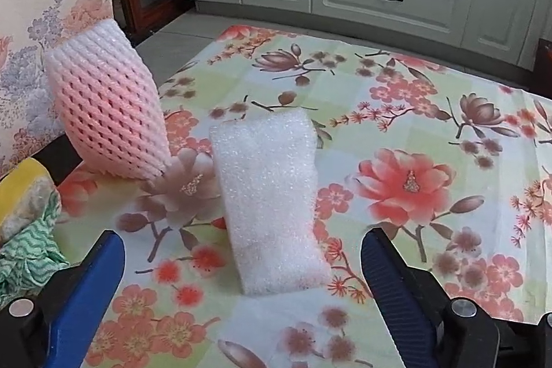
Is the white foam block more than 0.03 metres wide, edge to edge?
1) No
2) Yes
2)
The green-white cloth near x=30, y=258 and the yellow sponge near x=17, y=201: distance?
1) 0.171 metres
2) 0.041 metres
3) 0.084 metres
2)
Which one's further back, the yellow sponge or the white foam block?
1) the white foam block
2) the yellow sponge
2)
